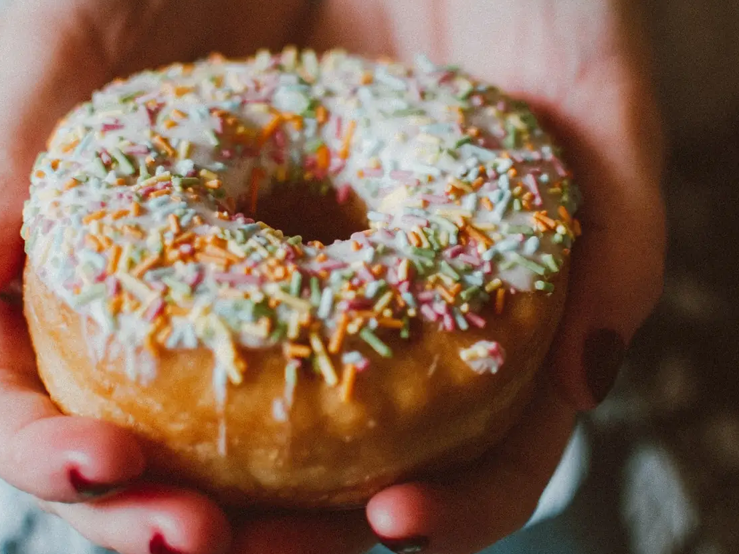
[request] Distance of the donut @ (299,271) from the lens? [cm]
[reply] 22.6
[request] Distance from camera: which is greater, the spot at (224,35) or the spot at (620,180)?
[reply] spot at (224,35)
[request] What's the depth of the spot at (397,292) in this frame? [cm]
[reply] 22.4
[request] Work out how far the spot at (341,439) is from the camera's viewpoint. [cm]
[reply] 21.7
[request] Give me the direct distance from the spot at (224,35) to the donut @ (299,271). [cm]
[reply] 12.6
